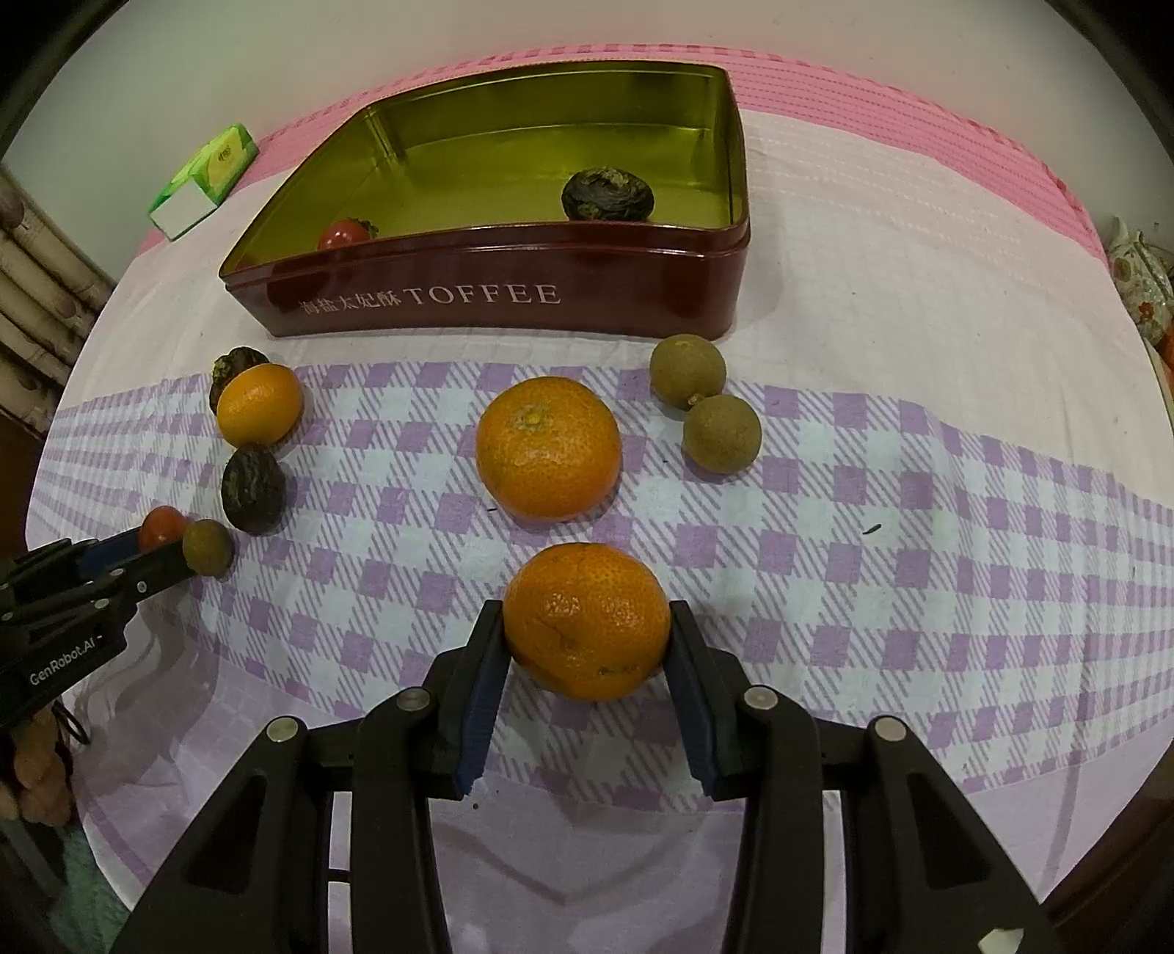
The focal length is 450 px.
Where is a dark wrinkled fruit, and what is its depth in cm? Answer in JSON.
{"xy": [609, 194], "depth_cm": 15.4}
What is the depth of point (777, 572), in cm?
12.6
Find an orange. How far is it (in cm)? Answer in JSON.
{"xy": [585, 610], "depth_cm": 9.8}
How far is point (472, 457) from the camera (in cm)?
15.1
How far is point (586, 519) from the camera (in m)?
0.14
